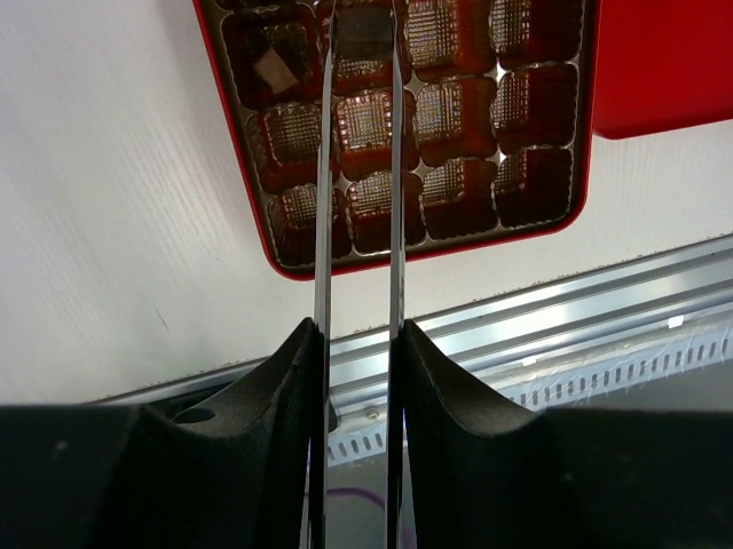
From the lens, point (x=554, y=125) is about 24.7cm away.
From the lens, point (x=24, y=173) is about 26.1cm away.
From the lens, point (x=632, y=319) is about 37.1cm away.
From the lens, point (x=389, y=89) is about 23.4cm away.
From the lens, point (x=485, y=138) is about 24.2cm away.
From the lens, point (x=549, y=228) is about 26.1cm away.
